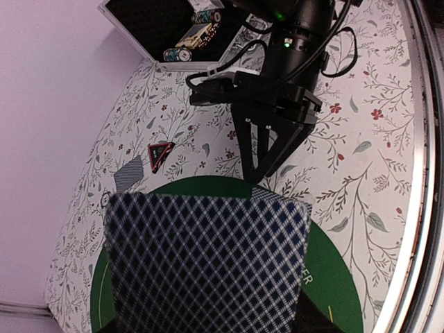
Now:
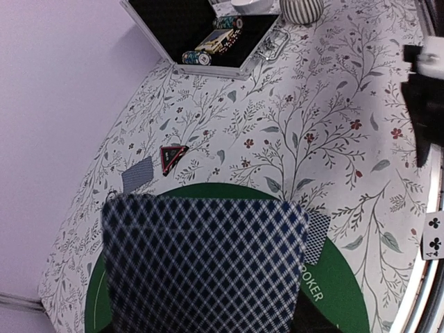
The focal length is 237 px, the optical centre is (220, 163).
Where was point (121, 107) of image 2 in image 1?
[108, 110]
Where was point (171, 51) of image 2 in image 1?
[152, 50]
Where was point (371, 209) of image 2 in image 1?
[355, 190]
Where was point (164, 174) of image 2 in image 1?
[154, 171]
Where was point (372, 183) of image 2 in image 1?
[355, 165]
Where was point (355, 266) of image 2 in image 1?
[342, 247]
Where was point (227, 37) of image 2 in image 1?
[206, 32]
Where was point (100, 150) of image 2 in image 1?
[91, 154]
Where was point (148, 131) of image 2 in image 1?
[135, 131]
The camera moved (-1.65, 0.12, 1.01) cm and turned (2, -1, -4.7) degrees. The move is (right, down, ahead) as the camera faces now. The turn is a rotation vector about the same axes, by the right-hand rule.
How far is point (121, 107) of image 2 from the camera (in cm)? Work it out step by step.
In image 1: (108, 110)
Lens distortion: too large to triangulate
Estimated depth ≈ 62.3 cm
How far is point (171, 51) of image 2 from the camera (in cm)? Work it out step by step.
In image 1: (152, 50)
Lens distortion: too large to triangulate
Estimated depth ≈ 52.4 cm
